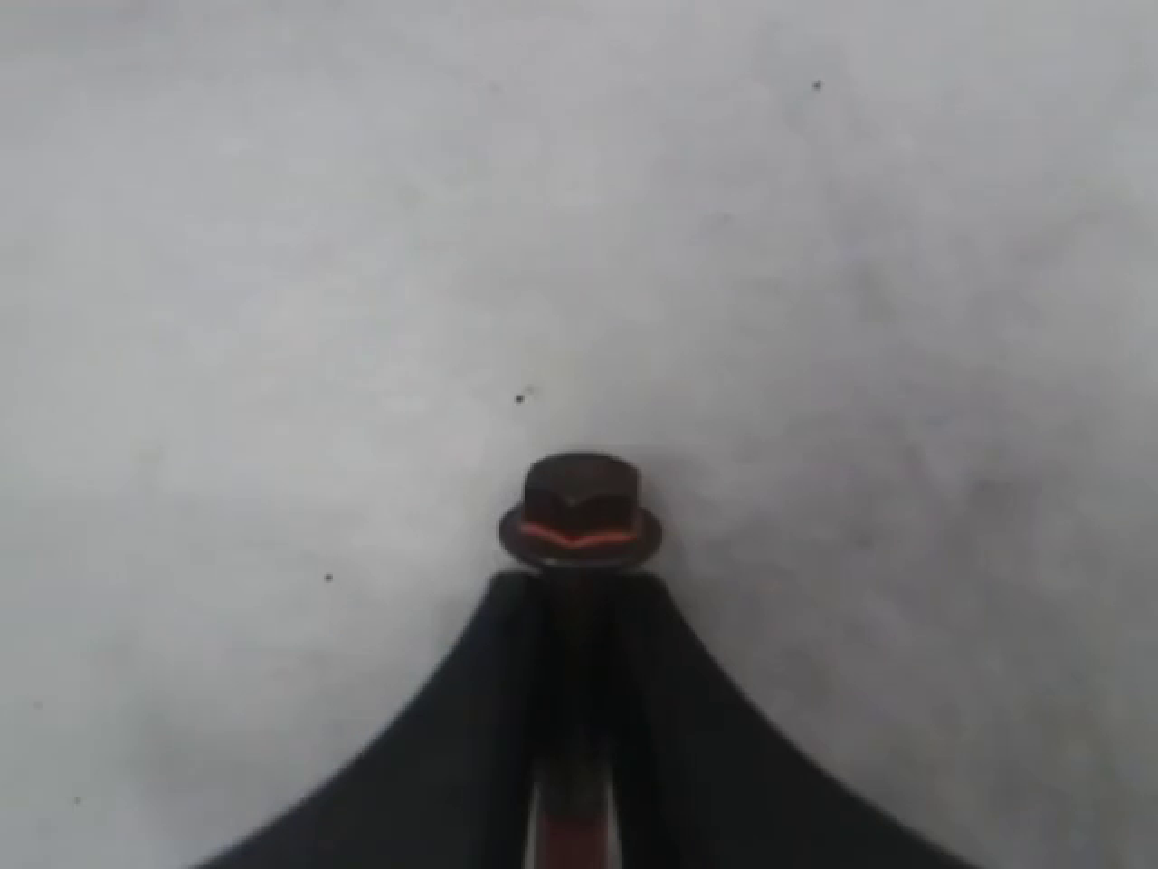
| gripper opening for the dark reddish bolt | 0.02 m. |
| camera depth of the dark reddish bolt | 0.11 m. |
